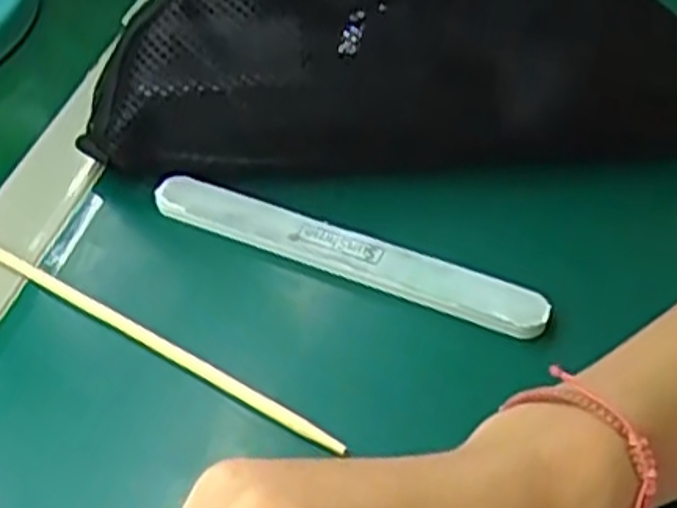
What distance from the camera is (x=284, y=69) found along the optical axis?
1.285ft

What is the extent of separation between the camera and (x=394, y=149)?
0.41m

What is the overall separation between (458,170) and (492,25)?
2.52 inches

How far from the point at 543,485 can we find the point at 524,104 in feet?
0.72

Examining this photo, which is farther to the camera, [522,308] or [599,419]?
[522,308]

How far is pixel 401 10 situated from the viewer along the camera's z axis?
15.65 inches

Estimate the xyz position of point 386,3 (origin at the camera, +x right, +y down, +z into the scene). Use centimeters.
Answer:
(2.1, -10.7, 39.3)

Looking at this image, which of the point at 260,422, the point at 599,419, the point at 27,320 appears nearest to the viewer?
the point at 599,419

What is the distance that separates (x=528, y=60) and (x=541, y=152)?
0.141 ft

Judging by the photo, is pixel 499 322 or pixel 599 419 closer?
pixel 599 419

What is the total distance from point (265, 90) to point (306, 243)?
70 mm

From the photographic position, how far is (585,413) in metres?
0.24

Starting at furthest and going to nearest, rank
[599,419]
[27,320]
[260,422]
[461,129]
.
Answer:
[461,129], [27,320], [260,422], [599,419]

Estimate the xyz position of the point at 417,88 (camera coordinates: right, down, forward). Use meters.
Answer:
(0.036, -0.074, 0.411)

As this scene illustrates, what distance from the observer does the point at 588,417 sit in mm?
242

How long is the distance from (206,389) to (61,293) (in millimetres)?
79

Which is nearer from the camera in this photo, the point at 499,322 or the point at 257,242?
the point at 499,322

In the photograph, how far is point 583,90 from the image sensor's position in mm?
393

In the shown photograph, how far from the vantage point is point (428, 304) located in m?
0.36

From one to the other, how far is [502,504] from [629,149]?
247 mm

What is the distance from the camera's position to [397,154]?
0.41 m

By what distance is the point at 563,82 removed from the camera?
393 mm

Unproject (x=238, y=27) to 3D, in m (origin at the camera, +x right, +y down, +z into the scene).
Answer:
(-0.042, -0.095, 0.385)
